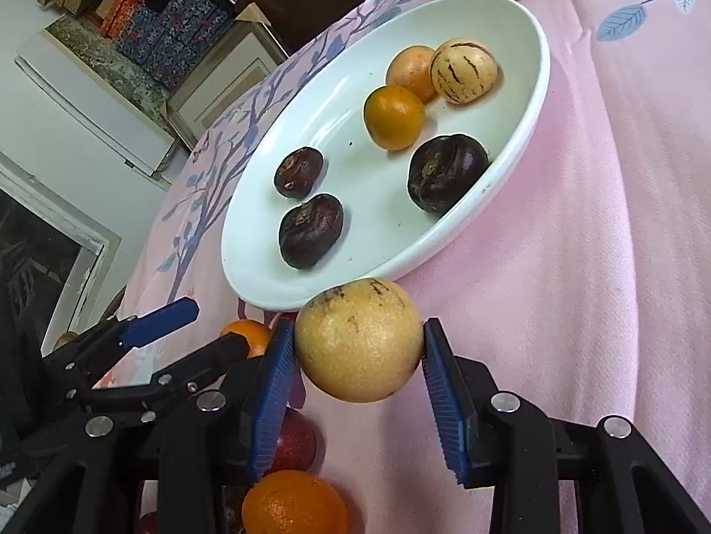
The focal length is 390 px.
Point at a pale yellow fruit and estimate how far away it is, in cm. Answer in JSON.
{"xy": [359, 334], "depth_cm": 10.3}
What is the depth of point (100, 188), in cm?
122.6
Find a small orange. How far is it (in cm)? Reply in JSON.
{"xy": [293, 512], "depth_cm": 11.5}
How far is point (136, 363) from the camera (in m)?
0.366
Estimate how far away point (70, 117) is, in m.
1.141
